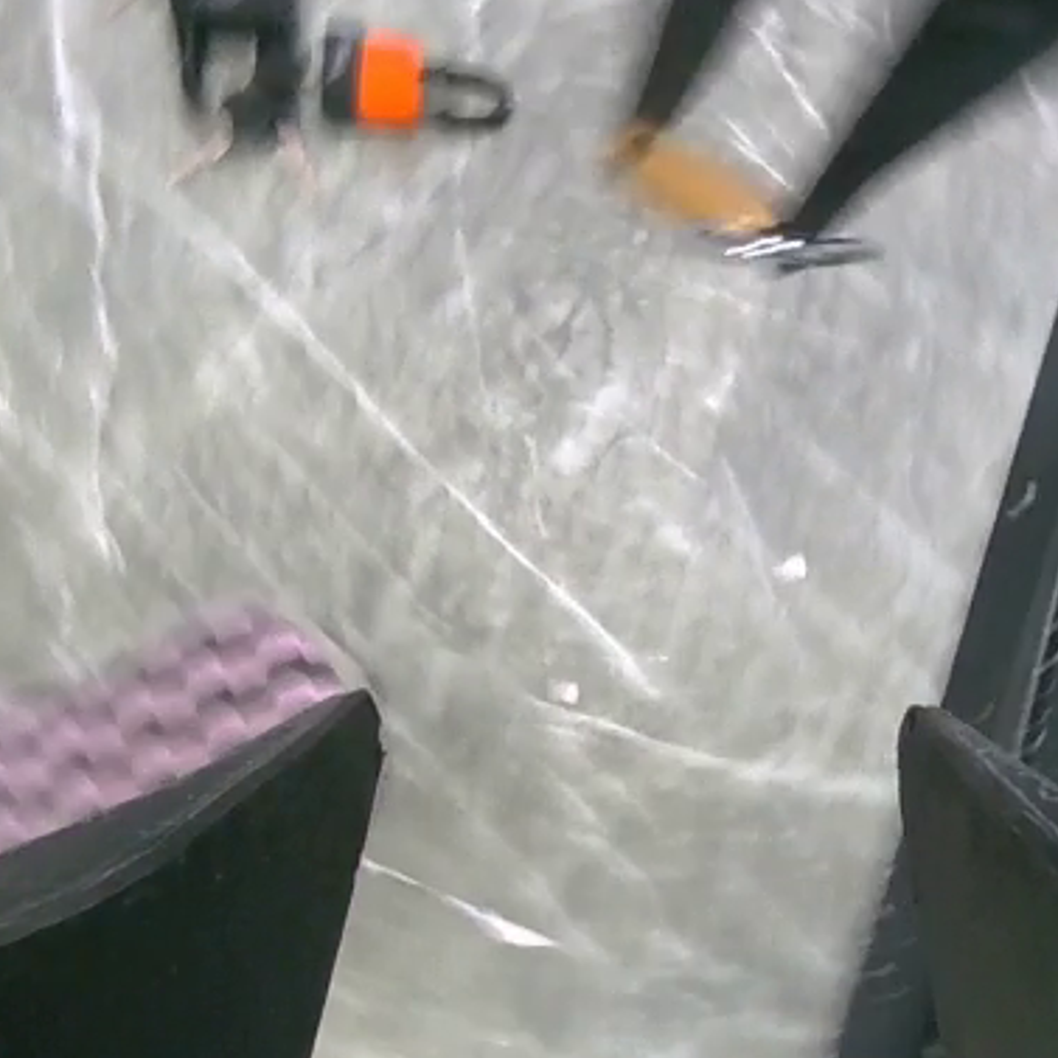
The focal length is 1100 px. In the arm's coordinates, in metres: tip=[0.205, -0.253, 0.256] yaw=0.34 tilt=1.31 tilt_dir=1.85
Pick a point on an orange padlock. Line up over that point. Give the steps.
Orange padlock: pixel (380, 85)
Where the gripper would land: (508, 943)
Offset right in the image ≈ -0.085 m
Offset up in the image ≈ 0.351 m
Image right, in the arm's axes = (cos(yaw), sin(yaw)) = (cos(0.34), sin(0.34)) = (0.943, 0.333)
Image up, in the arm's axes = (-sin(yaw), cos(yaw)) = (-0.333, 0.943)
Move = offset right × image right + offset up × image up = -0.085 × (0.943, 0.333) + 0.351 × (-0.333, 0.943) = (-0.197, 0.303) m
Goal = tip + move = (0.205, -0.253) + (-0.197, 0.303) = (0.008, 0.050) m
Length of the move = √((-0.197)² + 0.303²) = 0.361 m
Lined up to begin with (within 0.02 m)? 0.361 ≥ 0.02, so no
